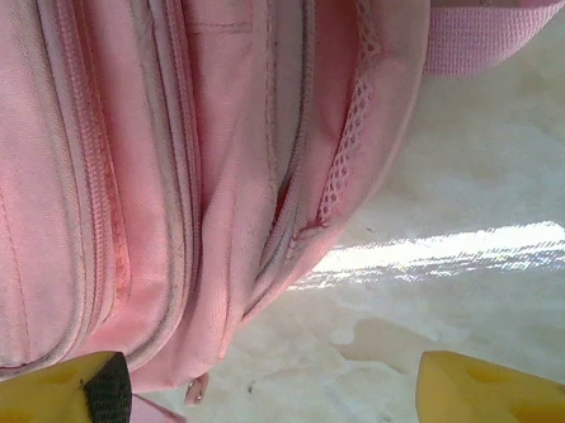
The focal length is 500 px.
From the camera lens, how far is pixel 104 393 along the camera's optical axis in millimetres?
84

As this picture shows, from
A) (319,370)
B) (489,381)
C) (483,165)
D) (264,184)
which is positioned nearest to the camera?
(489,381)

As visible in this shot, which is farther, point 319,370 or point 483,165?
point 319,370

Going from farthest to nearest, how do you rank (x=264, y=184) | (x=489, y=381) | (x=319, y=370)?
(x=319, y=370), (x=264, y=184), (x=489, y=381)

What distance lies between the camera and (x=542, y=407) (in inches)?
2.86

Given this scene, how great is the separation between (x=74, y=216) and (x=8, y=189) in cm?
2.4

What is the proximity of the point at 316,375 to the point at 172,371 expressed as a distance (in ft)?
0.274

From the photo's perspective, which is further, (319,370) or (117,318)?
(319,370)

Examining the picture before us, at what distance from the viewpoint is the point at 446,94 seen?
18.3cm

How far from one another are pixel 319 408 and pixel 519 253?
0.130m

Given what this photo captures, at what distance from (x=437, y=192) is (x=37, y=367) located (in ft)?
0.537

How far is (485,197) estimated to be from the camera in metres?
0.192

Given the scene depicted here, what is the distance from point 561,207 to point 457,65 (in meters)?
0.065

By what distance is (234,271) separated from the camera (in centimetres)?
16.3

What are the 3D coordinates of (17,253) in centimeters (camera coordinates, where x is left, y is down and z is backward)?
(8.8, 1.4, -16.2)

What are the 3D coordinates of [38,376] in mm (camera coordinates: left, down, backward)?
(39, 27, -80)

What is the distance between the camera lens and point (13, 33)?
133mm

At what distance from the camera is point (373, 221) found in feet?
0.697

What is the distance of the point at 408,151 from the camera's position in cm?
19.6

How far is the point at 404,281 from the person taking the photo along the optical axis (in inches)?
8.57

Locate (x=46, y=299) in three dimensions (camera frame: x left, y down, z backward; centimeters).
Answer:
(7.9, 2.9, -16.6)

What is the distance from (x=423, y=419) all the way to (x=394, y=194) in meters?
0.122

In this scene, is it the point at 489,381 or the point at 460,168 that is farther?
the point at 460,168
